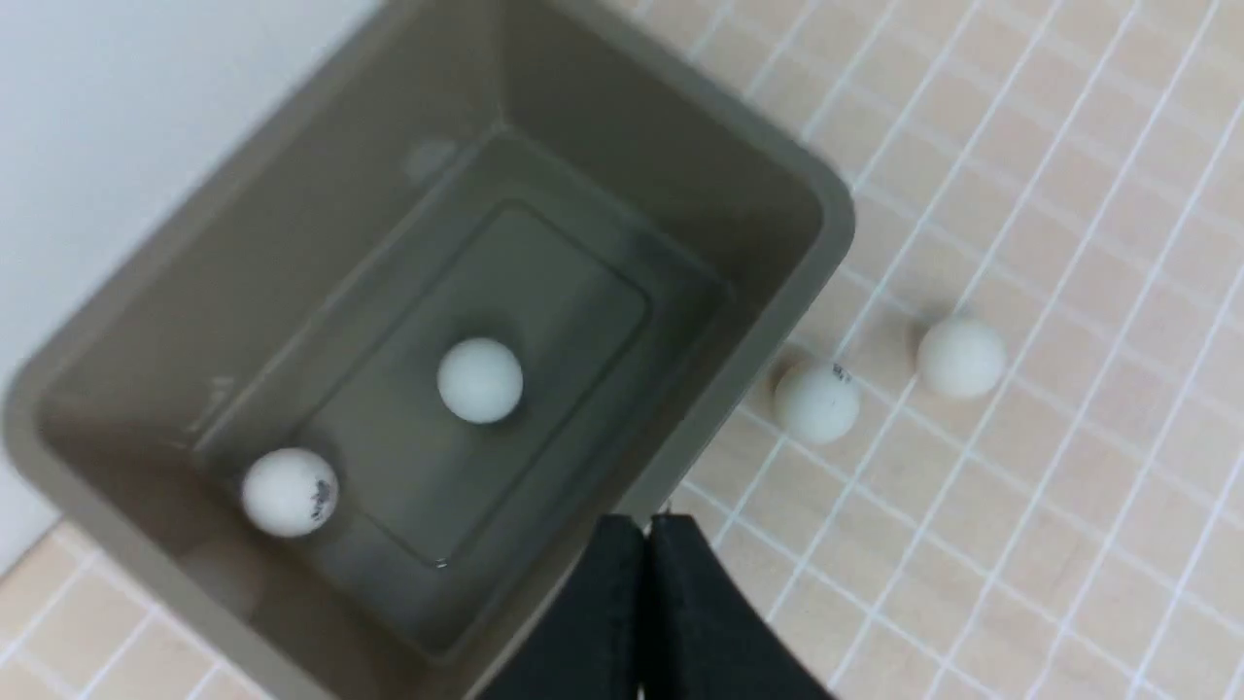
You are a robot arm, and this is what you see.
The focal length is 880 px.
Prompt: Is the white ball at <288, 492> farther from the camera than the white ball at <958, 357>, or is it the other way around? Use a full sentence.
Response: Between the white ball at <288, 492> and the white ball at <958, 357>, the object deeper in the scene is the white ball at <958, 357>.

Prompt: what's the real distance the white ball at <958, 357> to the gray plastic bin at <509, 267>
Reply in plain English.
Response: Straight-line distance, the white ball at <958, 357> to the gray plastic bin at <509, 267>: 23.3cm.

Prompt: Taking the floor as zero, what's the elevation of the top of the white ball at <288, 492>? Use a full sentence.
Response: Measured up from the floor, the highest point of the white ball at <288, 492> is at 4.6cm.

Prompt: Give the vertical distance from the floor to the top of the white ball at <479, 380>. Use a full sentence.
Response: Measured up from the floor, the highest point of the white ball at <479, 380> is at 4.7cm.

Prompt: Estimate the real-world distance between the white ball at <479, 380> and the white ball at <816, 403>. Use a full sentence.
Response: The vector from the white ball at <479, 380> to the white ball at <816, 403> has a length of 15.8cm.

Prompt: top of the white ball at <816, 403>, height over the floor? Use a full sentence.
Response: Measured up from the floor, the highest point of the white ball at <816, 403> is at 3.8cm.

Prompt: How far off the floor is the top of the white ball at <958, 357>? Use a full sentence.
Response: Measured up from the floor, the highest point of the white ball at <958, 357> is at 2.8cm.

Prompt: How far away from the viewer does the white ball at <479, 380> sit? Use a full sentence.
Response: Seen from the camera, the white ball at <479, 380> lies at a depth of 39.7cm.

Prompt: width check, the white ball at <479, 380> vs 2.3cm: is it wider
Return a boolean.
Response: true

